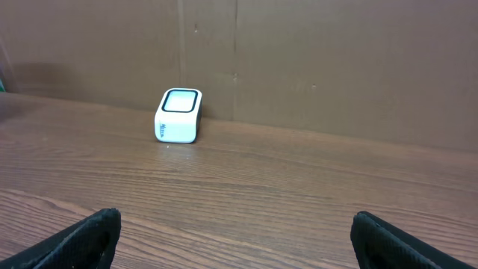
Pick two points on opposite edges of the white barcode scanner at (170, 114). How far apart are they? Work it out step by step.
Real size ≈ 9.6 cm
Edges: (155, 114), (200, 116)
Size in the image = √((200 − 155)² + (116 − 114)²) = 45 px
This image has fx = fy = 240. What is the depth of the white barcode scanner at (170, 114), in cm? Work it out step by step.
Depth = focal length × real size / size in the image = 240 × 9.6 / 45 = 51.2 cm
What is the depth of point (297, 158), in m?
0.49
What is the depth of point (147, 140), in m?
0.54
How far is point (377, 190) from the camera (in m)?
0.41
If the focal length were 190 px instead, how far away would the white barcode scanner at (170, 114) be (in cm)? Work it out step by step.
Depth = focal length × real size / size in the image = 190 × 9.6 / 45 = 40.5 cm
